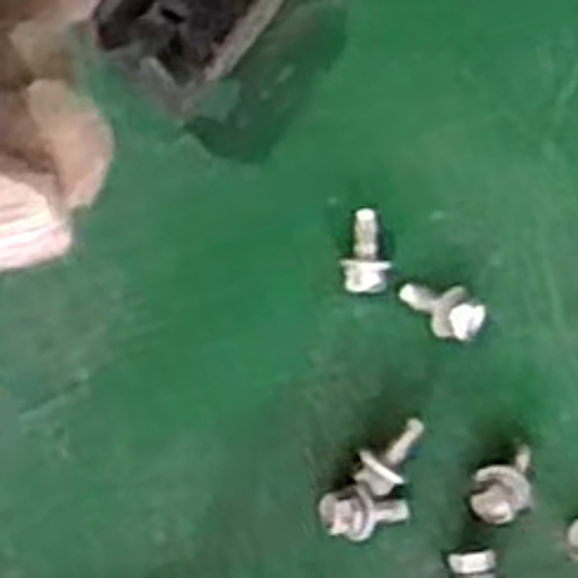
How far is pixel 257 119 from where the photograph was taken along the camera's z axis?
52.8cm

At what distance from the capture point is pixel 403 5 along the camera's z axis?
1.800ft

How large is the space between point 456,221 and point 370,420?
0.078 meters

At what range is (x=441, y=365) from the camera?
19.49 inches

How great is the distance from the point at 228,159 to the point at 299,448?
0.354 ft

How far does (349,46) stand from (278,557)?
18.9 cm

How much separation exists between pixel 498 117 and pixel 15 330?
186 millimetres

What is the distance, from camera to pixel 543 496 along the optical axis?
1.578 feet

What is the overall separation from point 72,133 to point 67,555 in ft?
0.803

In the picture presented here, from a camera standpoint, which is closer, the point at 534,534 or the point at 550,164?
the point at 534,534

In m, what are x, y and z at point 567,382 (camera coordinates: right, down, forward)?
(0.090, 0.031, 0.495)

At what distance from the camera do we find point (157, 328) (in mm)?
500

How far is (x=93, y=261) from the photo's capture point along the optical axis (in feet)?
1.668

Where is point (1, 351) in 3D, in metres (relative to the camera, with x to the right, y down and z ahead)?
(-0.097, 0.021, 0.489)

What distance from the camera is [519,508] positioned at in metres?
0.473

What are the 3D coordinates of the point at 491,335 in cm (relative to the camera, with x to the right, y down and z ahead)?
(6.7, 1.5, 49.9)

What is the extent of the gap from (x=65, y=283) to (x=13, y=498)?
0.078 m

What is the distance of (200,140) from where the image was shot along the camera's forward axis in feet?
1.721

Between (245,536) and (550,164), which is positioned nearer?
(245,536)

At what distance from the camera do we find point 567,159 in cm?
52.7
